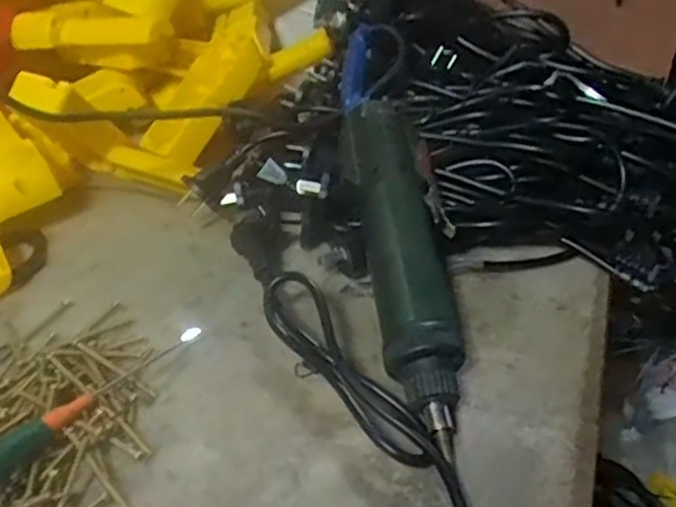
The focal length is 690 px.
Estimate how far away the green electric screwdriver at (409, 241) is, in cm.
41.7
